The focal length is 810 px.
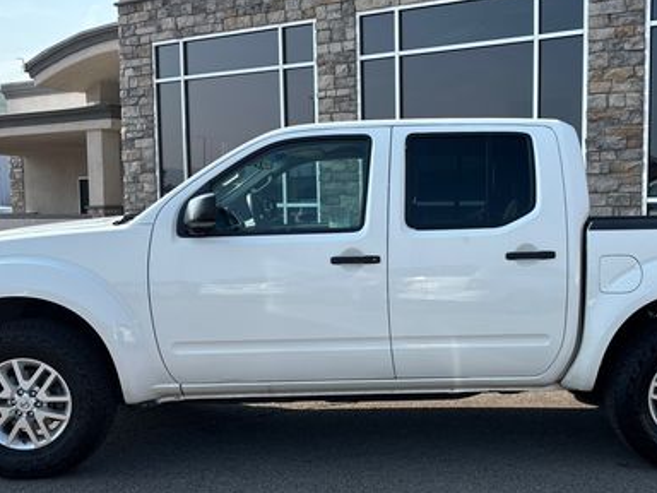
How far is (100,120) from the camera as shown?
61.0 ft

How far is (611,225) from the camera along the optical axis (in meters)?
4.57

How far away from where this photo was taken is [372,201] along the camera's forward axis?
469cm

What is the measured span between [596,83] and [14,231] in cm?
795

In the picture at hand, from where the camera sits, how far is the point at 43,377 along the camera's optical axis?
476 cm

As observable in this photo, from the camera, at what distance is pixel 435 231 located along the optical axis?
4602 millimetres

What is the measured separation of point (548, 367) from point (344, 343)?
1.20 metres

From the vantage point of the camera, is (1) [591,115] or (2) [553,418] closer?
(2) [553,418]

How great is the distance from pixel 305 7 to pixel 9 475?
9.90 m

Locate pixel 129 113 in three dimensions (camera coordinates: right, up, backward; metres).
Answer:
(-3.61, 2.41, -15.32)

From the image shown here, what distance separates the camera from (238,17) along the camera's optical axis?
45.5 feet

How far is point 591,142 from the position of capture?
1058 centimetres

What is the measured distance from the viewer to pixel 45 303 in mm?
4829

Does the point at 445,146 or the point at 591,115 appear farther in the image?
the point at 591,115

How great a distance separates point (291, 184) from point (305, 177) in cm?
9

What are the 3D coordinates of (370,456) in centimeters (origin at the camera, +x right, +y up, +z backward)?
(26, -131, -500)

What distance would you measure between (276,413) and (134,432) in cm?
104

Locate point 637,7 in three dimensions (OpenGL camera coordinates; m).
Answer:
(3.99, 3.09, -10.23)

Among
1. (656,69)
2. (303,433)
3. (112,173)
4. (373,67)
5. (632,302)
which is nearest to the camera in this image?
(632,302)

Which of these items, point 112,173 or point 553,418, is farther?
point 112,173

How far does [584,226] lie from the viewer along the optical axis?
181 inches

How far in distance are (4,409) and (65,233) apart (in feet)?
3.45

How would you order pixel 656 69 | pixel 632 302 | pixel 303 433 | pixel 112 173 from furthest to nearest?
pixel 112 173, pixel 656 69, pixel 303 433, pixel 632 302
